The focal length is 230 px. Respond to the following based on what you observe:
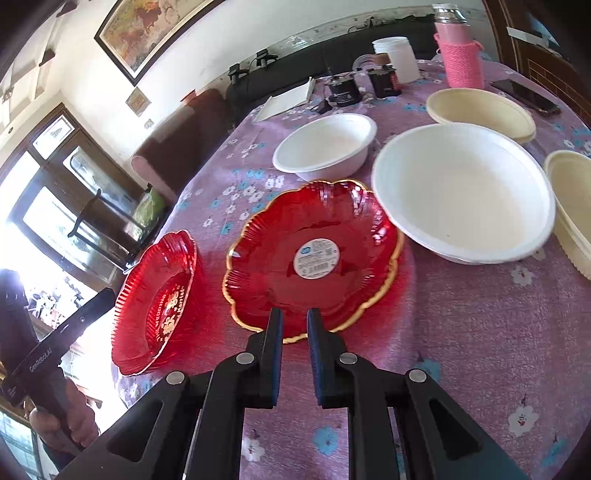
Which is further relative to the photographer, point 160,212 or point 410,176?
point 160,212

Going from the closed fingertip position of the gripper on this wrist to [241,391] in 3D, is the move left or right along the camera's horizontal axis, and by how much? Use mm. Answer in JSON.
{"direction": "left", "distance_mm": 17}

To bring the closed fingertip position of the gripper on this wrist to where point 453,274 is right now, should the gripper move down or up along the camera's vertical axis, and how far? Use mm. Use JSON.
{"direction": "up", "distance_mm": 22}

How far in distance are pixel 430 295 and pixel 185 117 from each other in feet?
5.666

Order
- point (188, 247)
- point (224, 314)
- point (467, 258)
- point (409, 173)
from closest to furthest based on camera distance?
point (467, 258), point (409, 173), point (224, 314), point (188, 247)

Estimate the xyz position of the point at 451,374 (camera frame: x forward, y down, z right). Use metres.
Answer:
(0.104, 0.077, 0.103)

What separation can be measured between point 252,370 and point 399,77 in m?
0.555

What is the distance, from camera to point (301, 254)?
0.722 ft

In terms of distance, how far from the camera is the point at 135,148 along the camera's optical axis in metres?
2.248

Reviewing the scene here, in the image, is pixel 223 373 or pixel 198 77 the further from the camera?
pixel 198 77

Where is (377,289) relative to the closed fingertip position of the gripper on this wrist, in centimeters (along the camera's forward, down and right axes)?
(1.2, -1.4, 5.5)

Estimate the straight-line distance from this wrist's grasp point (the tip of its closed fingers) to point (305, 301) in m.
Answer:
0.061

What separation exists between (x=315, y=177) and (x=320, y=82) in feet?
1.738

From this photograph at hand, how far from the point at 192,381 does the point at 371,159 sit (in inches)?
10.65

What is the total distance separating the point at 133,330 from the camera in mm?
265

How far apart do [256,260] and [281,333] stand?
140 mm

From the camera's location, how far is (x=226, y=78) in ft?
4.651

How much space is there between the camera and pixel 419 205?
0.172 metres

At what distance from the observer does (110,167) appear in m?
2.304

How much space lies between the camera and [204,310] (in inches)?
9.36

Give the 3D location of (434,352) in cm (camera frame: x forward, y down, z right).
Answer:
(11.8, 6.5, 9.5)

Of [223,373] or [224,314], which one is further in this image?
[224,314]

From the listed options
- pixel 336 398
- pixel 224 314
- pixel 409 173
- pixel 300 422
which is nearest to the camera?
pixel 336 398

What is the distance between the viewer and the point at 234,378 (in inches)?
2.57

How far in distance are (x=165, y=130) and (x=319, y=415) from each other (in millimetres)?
1615

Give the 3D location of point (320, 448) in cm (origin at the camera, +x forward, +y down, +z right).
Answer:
(11.1, 13.1, 2.0)

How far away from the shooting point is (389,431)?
42 millimetres
